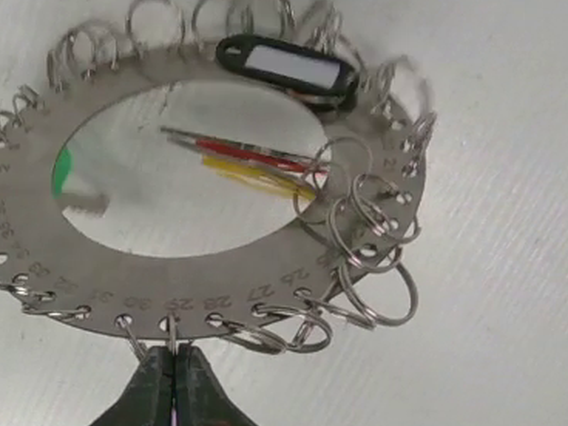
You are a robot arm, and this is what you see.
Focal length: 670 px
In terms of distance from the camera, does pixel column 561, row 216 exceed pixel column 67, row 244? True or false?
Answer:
True
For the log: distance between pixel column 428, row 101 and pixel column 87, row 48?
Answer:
128 mm
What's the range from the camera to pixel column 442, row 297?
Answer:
278 mm
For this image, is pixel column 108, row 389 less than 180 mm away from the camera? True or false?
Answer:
False
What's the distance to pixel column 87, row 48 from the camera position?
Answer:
251 mm
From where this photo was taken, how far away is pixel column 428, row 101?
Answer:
260 mm
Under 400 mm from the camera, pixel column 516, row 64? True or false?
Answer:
True
